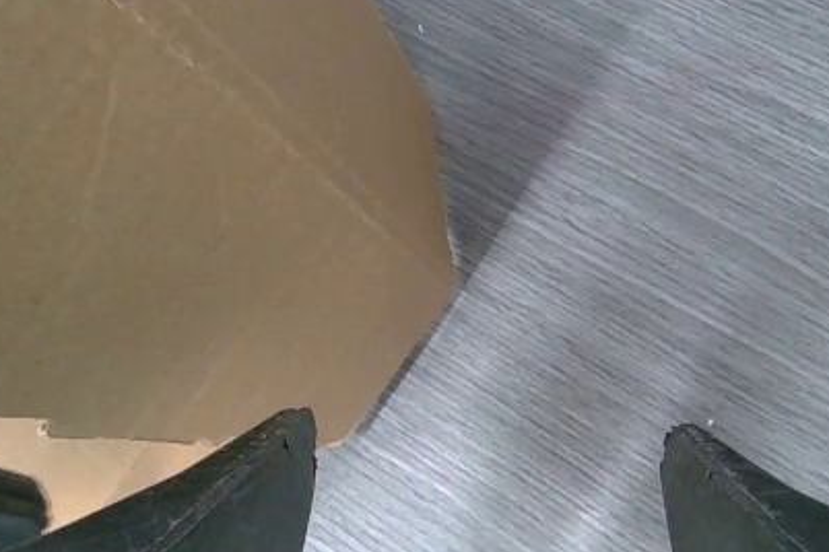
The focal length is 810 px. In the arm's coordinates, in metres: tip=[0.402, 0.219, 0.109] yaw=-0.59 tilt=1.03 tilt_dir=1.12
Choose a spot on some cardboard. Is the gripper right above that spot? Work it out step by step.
Cardboard: pixel (141, 215)
Going straight down, the gripper lands at: (561, 441)
Offset right in the picture ≈ -0.042 m
Offset up in the picture ≈ 0.031 m
Picture right, in the arm's axes = (cos(yaw), sin(yaw)) = (cos(-0.59), sin(-0.59)) = (0.831, -0.556)
Picture up, in the arm's axes = (-sin(yaw), cos(yaw)) = (0.556, 0.831)
Move = offset right × picture right + offset up × picture up = -0.042 × (0.831, -0.556) + 0.031 × (0.556, 0.831) = (-0.018, 0.049) m
Target = tip + move = (0.402, 0.219) + (-0.018, 0.049) = (0.384, 0.268) m
Distance to move = √((-0.018)² + 0.049²) = 0.052 m
Lined up (within 0.02 m)? 0.052 ≥ 0.02, so no
